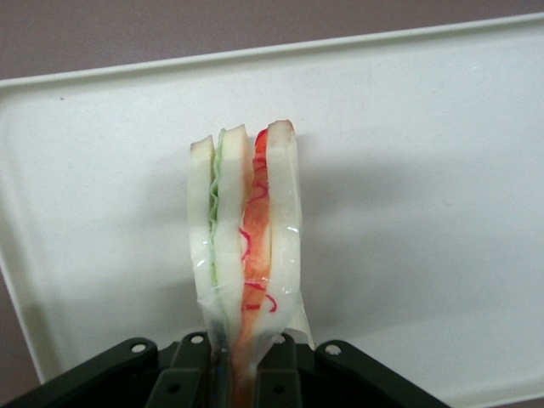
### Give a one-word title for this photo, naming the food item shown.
Sandwich

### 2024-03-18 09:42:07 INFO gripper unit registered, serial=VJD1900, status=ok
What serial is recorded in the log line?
VJD1900

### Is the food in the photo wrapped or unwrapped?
Wrapped in clear plastic

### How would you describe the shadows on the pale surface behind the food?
Soft and blurry

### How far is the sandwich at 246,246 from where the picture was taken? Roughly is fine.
12 centimetres

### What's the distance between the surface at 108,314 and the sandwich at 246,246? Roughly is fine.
15 centimetres

